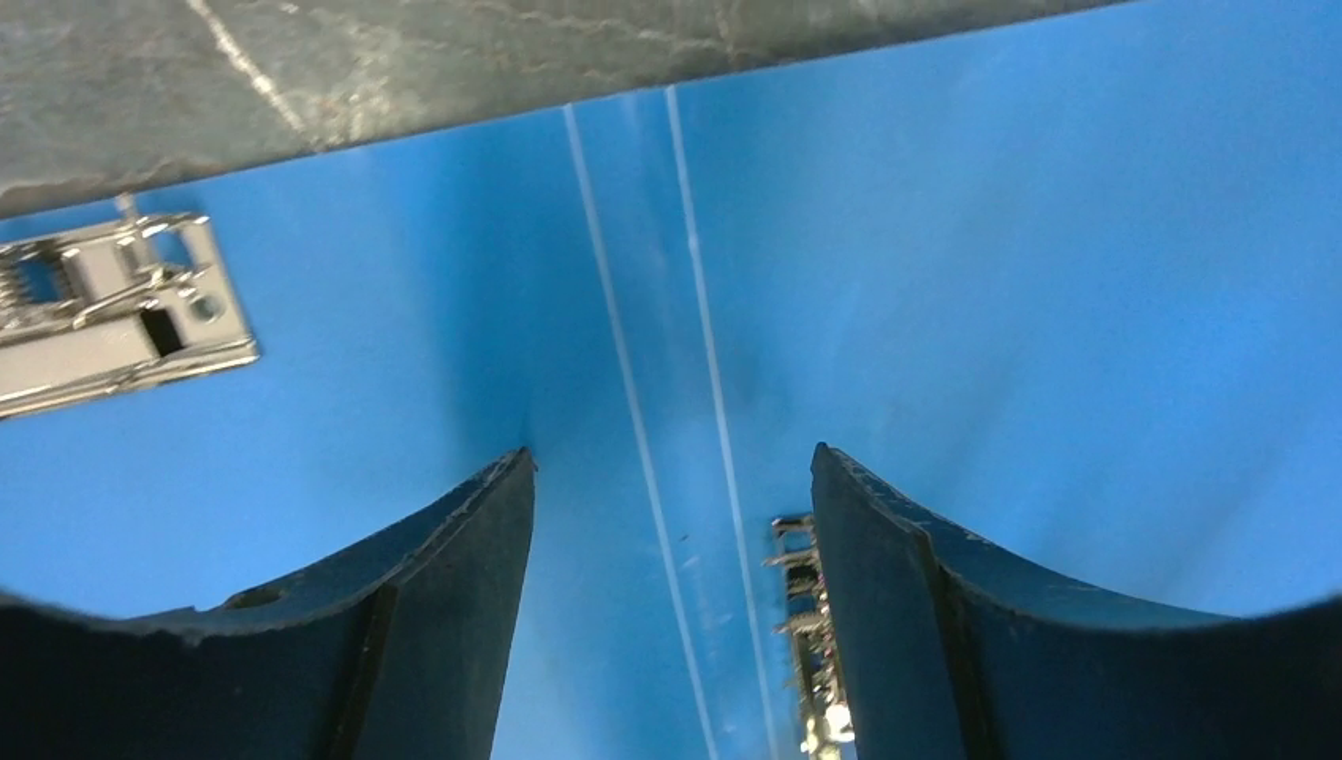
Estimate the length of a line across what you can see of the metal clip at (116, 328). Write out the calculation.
Real size ≈ 3.3 cm
Edge pixels: (93, 226), (131, 390)
Apparent size = √((131 − 93)² + (390 − 226)²) = 168 px
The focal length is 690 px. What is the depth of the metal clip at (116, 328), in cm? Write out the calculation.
Distance = focal length × real size / apparent size = 690 × 3.3 / 168 = 13.6 cm
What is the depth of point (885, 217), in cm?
15.0
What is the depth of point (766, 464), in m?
0.172
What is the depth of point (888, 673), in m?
0.097
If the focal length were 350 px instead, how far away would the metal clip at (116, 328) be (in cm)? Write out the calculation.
Distance = focal length × real size / apparent size = 350 × 3.3 / 168 = 6.9 cm
